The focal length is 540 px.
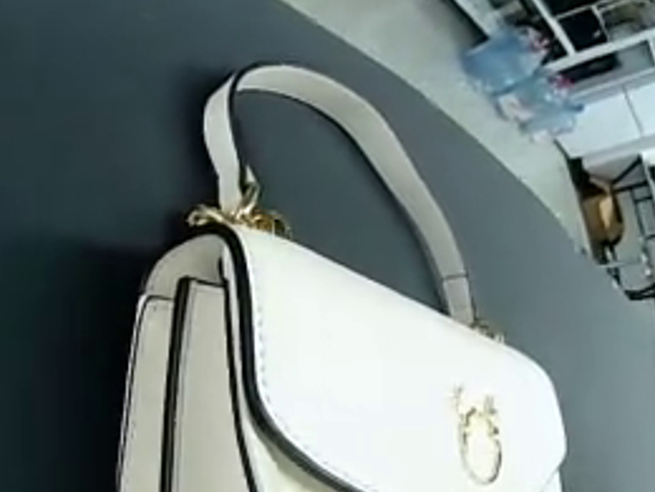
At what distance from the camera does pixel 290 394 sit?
0.117m

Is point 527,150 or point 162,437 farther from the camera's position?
point 527,150

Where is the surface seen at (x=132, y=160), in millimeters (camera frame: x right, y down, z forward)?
(-62, -30, 165)

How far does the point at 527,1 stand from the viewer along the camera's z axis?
3.458 meters

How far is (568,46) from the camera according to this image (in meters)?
3.648

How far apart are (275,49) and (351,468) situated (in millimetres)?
197

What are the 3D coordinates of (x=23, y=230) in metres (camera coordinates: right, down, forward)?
(-0.082, -0.008, 0.130)

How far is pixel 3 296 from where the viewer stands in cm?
12.0

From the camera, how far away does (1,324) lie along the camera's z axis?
4.61 inches

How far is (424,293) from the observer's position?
0.918ft

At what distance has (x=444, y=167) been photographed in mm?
351

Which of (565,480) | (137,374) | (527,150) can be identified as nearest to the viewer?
(137,374)

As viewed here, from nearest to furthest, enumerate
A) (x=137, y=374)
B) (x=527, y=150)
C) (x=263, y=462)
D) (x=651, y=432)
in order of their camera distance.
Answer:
(x=263, y=462) → (x=137, y=374) → (x=651, y=432) → (x=527, y=150)

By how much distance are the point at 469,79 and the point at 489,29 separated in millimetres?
693

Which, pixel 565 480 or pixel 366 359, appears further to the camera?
pixel 565 480

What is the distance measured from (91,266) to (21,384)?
41mm

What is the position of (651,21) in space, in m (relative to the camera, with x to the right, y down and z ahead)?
(2.559, -1.955, 3.436)

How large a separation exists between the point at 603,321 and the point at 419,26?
2.586 meters

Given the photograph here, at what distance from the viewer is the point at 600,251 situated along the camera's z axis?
504.4 cm

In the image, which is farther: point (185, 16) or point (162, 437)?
point (185, 16)

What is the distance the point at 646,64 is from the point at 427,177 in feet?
15.525

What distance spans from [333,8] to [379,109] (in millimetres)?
2036

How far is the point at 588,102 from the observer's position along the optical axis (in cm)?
420.6
